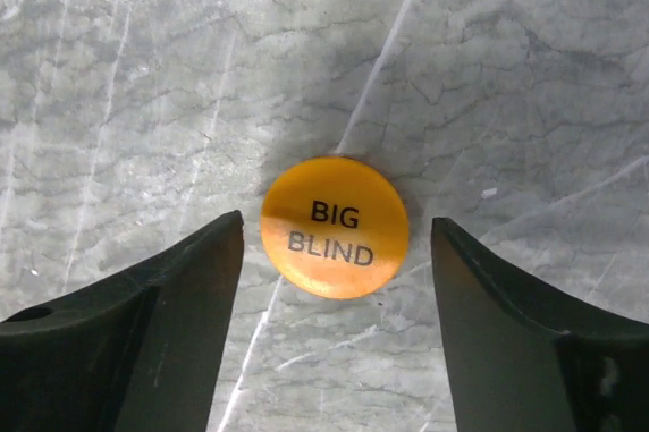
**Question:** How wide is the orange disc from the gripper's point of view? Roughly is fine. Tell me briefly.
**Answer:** Best guess: 5 cm.

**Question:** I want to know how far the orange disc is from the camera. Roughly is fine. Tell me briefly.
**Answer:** 15 cm.

